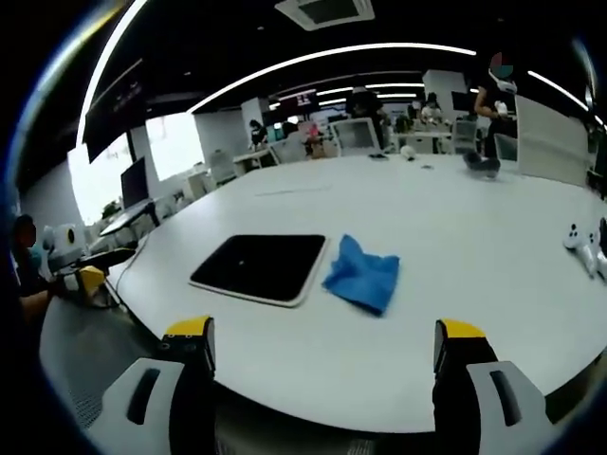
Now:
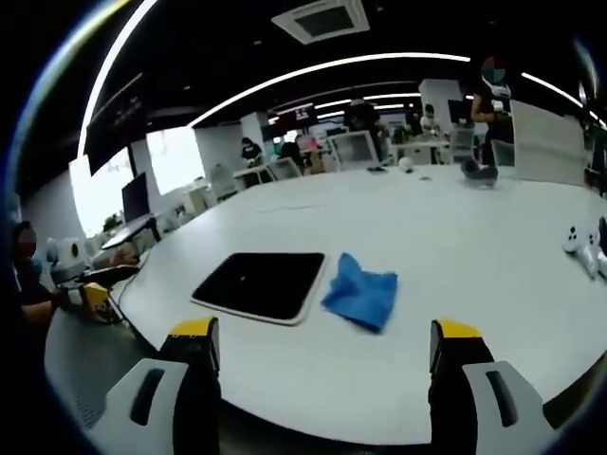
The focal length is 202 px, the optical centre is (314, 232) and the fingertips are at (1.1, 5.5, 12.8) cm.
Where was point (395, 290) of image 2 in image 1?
[397, 273]
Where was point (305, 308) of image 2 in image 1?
[306, 290]
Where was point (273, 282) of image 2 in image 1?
[273, 264]
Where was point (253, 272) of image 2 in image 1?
[253, 254]
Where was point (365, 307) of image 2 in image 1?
[367, 289]
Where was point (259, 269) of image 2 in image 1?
[259, 251]
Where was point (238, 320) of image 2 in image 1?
[237, 302]
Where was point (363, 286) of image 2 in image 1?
[365, 268]
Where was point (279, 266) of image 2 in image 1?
[279, 248]
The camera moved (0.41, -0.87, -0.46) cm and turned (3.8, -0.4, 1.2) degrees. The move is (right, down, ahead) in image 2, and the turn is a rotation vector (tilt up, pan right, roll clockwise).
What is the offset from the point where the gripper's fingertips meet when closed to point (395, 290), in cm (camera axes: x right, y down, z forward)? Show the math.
In image 1: (397, 273)
Lens distortion: small
With the camera's turn undone = (397, 273) rotated by (-3.8, 0.4, -1.2) degrees = (401, 285)
Shift in x = 401 - 395 = 6 px, too small to triangulate
Depth ≈ 24.1 cm
Right of the camera ≈ 10.6 cm
Down from the camera ≈ 7.6 cm
Offset = (right, down, depth) - fingertips = (10.6, 7.6, 24.1) - (1.1, 5.5, 12.8) = (9.5, 2.1, 11.3) cm
Between the fingers? no
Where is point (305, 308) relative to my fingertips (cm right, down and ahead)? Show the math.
In image 1: (306, 290)
Lens distortion: small
With the camera's turn undone = (306, 290) rotated by (-3.8, 0.4, -1.2) degrees = (309, 305)
Shift in x = 309 - 305 = 4 px, too small to triangulate
Depth ≈ 25.1 cm
Right of the camera ≈ -1.2 cm
Down from the camera ≈ 10.0 cm
Offset = (right, down, depth) - fingertips = (-1.2, 10.0, 25.1) - (1.1, 5.5, 12.8) = (-2.3, 4.5, 12.3) cm
Between the fingers? no
